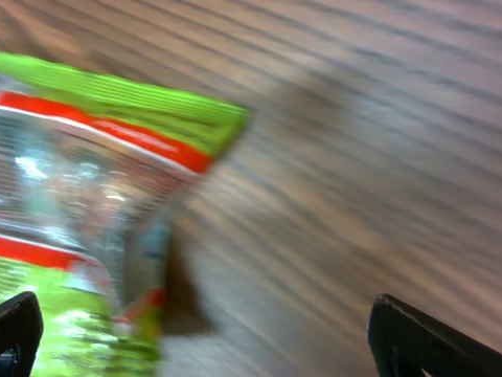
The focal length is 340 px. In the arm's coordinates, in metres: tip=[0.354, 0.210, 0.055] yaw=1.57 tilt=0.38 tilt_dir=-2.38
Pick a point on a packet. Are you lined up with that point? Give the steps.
Packet: pixel (78, 148)
Going straight down, the gripper lands at: (240, 243)
Gap right in the image ≈ -0.075 m
Gap up in the image ≈ 0.042 m
Image right, in the arm's axes = (cos(yaw), sin(yaw)) = (cos(1.57), sin(1.57)) = (0.001, 1.000)
Image up, in the arm's axes = (-sin(yaw), cos(yaw)) = (-1.000, 0.001)
Move = gap right × image right + gap up × image up = -0.075 × (0.001, 1.000) + 0.042 × (-1.000, 0.001) = (-0.042, -0.075) m
New position = tip + move = (0.354, 0.210) + (-0.042, -0.075) = (0.312, 0.135) m
Length of the move = √((-0.042)² + (-0.075)²) = 0.086 m
Lined up (within 0.02 m)? 0.086 ≥ 0.02, so no
